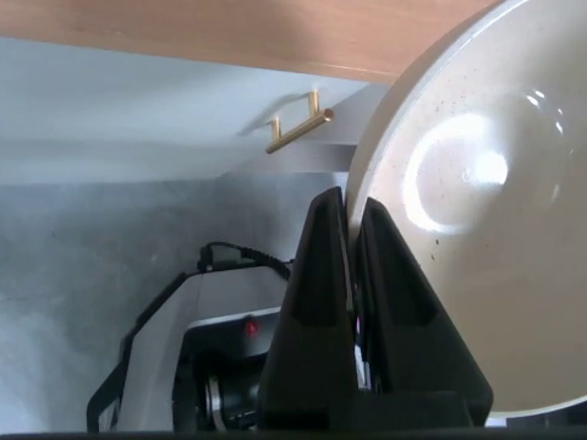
point [582, 356] camera depth: 14.2 cm.
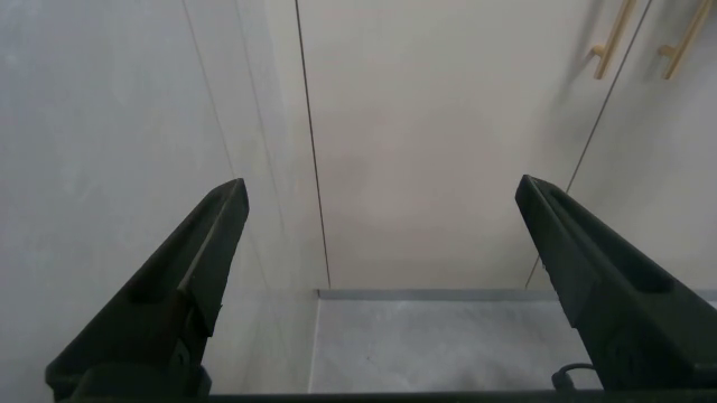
point [129, 221] camera depth: 17.2 cm.
